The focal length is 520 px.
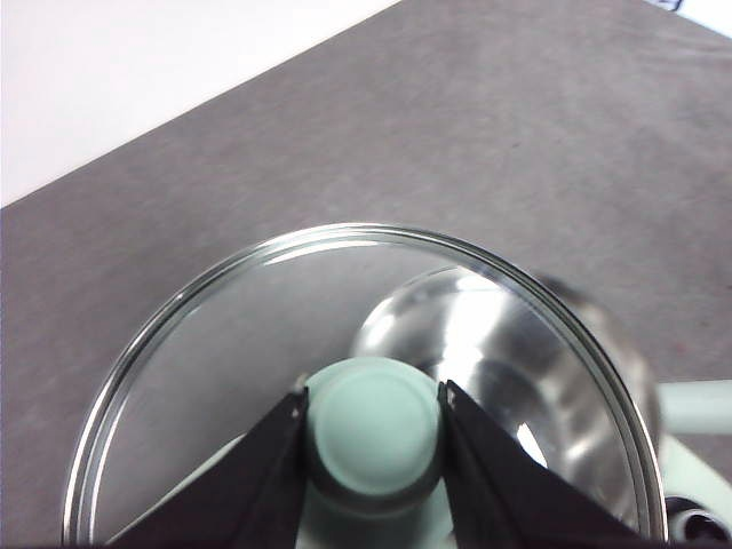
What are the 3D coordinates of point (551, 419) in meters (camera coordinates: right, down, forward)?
(0.053, 0.043, 0.157)

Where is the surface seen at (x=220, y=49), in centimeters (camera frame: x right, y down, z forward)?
(-16.9, -24.7, 57.2)

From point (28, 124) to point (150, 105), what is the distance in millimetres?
120

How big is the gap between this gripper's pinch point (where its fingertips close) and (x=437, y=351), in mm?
57

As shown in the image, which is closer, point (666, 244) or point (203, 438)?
point (203, 438)

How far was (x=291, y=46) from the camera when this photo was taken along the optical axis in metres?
0.64

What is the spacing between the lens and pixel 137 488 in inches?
5.74

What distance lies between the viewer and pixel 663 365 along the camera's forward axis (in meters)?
0.42

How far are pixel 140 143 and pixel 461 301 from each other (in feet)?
1.64

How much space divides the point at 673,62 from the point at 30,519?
2.636ft

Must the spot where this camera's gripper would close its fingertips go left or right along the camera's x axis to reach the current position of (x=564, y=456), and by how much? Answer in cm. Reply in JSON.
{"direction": "right", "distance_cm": 5.4}

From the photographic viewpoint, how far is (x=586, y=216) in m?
0.51

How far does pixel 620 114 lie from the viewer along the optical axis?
594 mm

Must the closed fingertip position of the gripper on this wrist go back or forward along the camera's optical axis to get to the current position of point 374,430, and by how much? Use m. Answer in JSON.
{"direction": "back", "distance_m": 0.019}

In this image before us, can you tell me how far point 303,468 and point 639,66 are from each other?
0.70m

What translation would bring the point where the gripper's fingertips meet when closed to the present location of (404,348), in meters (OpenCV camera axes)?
(0.009, -0.005, 0.054)

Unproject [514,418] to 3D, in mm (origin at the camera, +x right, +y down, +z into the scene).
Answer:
(43, 44, 161)

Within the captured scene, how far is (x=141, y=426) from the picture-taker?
0.15 m

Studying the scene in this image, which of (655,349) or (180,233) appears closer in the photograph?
(655,349)

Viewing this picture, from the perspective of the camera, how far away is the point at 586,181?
53.7cm

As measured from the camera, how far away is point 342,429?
0.342 ft

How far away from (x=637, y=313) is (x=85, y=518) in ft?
1.43

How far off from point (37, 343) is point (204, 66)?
1.085 ft

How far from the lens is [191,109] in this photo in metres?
0.59

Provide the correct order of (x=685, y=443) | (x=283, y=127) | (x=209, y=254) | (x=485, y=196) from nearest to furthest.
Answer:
(x=685, y=443) < (x=209, y=254) < (x=485, y=196) < (x=283, y=127)

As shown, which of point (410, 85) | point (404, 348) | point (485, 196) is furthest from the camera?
point (410, 85)
